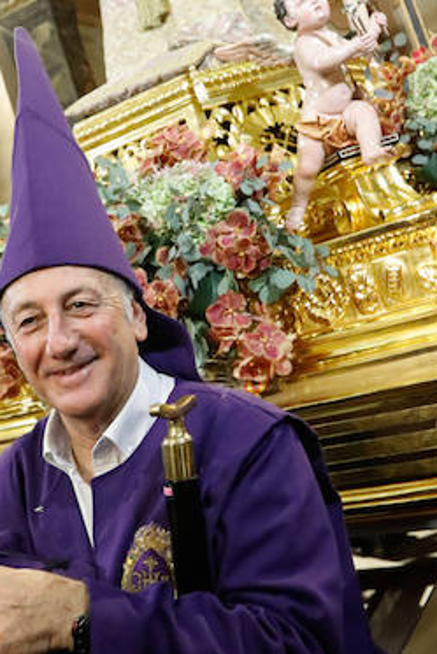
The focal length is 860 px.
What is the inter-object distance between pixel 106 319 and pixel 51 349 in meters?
0.10

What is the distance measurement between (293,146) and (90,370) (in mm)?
2459

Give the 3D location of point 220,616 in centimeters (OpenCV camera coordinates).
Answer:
(0, 33, 110)

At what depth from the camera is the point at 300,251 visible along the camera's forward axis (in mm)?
2769

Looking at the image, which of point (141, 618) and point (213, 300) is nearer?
point (141, 618)

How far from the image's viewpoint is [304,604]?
1.19 m

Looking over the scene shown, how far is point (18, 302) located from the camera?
1.42 m

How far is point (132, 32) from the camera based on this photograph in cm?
424

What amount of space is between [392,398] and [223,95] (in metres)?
1.72

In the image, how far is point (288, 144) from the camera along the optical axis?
3605mm

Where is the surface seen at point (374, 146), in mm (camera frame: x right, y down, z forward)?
(542, -632, 2991)

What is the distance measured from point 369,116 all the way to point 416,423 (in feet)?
3.94

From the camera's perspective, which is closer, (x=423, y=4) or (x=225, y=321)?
(x=225, y=321)

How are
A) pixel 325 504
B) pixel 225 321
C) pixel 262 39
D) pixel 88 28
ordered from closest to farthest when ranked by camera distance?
1. pixel 325 504
2. pixel 225 321
3. pixel 262 39
4. pixel 88 28

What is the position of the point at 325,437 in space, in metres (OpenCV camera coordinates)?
(0.27, 0.27, 2.36)

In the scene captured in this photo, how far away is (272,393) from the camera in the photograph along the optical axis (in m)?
2.64

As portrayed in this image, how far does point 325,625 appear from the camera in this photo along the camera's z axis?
3.90 feet

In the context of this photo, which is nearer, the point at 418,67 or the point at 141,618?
the point at 141,618

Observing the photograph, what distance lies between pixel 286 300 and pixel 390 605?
1.03 metres

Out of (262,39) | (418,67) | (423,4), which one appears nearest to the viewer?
(418,67)

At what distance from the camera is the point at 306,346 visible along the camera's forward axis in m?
2.87

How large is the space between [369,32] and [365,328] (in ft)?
3.57

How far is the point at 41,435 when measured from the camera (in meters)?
1.52
